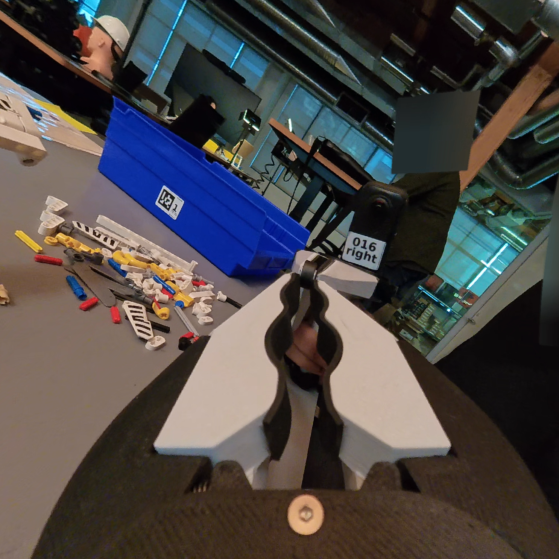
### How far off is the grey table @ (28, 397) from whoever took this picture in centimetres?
14 cm

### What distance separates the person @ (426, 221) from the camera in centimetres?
166 cm

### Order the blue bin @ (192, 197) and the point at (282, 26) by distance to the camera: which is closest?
the blue bin @ (192, 197)

